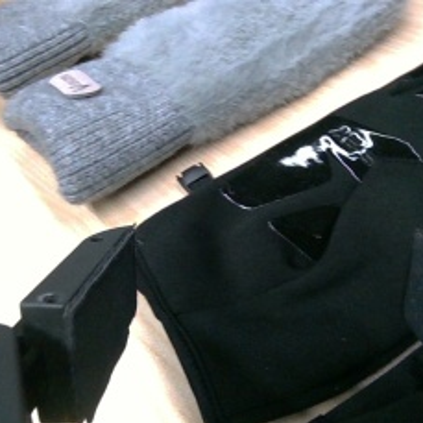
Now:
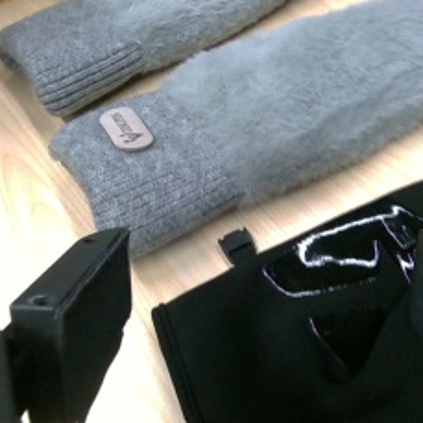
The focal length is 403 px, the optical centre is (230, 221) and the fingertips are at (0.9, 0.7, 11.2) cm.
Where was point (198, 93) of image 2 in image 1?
[141, 49]
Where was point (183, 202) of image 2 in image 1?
[136, 136]
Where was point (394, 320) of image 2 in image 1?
[348, 208]
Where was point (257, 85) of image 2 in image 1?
[195, 33]
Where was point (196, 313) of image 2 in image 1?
[157, 232]
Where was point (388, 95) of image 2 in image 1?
[317, 28]
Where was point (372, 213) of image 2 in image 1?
[318, 130]
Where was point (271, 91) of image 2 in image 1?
[208, 34]
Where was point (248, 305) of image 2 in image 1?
[209, 221]
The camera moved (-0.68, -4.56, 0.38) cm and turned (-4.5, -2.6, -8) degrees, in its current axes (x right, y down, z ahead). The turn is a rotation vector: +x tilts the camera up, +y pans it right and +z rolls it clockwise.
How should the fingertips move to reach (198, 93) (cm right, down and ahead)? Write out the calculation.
Same point in image 1: (141, 49)
Lens distortion: small
Without the rotation = (141, 49) rotated by (4.5, 2.6, 8) degrees = (185, 2)
Shift in y = 2 - 93 = -91 px
Pixels from centre = 2 - 221 = -219 px
Depth = (focal length * move down - pixels from centre * move ahead) / shift = (403 * (-4.56) - (-219) * 0.38) / (-91) = (-1837.68 - (-83.22)) / (-91) = -1754.46 / (-91) = 19.3 cm
Right of the camera = (x - centre x) * depth / focal length = (198 - 230) * 19.3 / 403 = -1.5 cm
Down from the camera = (y - centre y) * depth / focal length = (93 - 221) * 19.3 / 403 = -6.1 cm
Offset = (right, down, depth) - fingertips = (-1.5, -6.1, 19.3) - (0.9, 0.7, 11.2) = (-2.4, -6.8, 8.1) cm
Between the fingers? no
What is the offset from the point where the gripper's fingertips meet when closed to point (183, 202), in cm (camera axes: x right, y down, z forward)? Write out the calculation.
Same point in image 1: (136, 136)
Lens distortion: small
Without the rotation = (136, 136) rotated by (4.5, 2.6, 8) degrees = (168, 92)
Shift in y = 92 - 202 = -110 px
Pixels from centre = 92 - 221 = -129 px
Depth = (focal length * move down - pixels from centre * move ahead) / shift = (403 * (-4.56) - (-129) * 0.38) / (-110) = (-1837.68 - (-49.02)) / (-110) = -1788.66 / (-110) = 16.3 cm
Right of the camera = (x - centre x) * depth / focal length = (183 - 230) * 16.3 / 403 = -1.9 cm
Down from the camera = (y - centre y) * depth / focal length = (202 - 221) * 16.3 / 403 = -0.8 cm
Offset = (right, down, depth) - fingertips = (-1.9, -0.8, 16.3) - (0.9, 0.7, 11.2) = (-2.8, -1.5, 5.1) cm
Between the fingers? no
